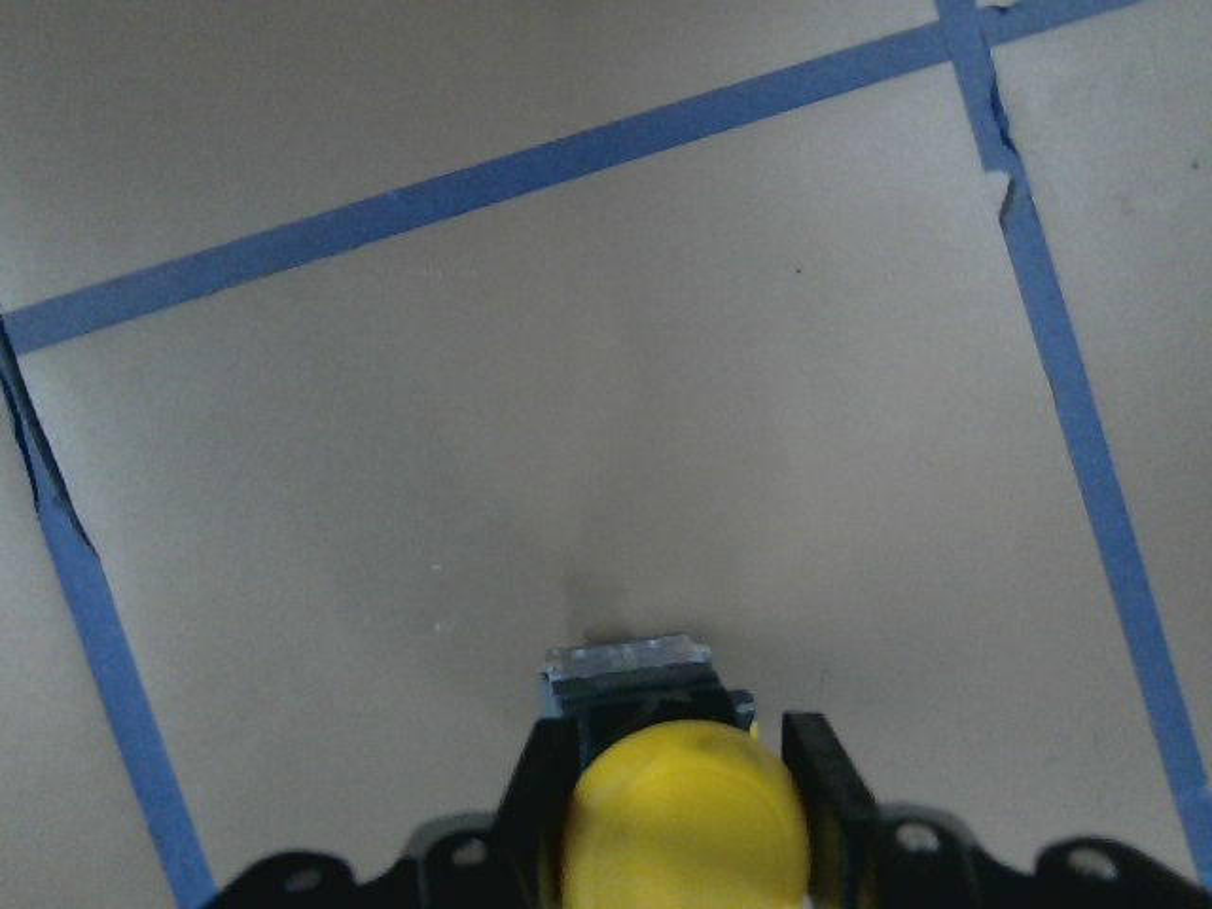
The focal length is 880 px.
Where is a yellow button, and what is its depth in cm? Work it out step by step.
Position in the image: (684, 815)
Endpoints: (569, 815), (803, 815)
Size in pixels = 803 - 569 = 234 px
True size ≈ 3.6 cm
Distance = focal length * true size / size in pixels = 880 * 3.6 / 234 = 13.5 cm
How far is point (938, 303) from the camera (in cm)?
21.9
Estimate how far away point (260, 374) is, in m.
0.208
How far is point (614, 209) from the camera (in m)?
0.213
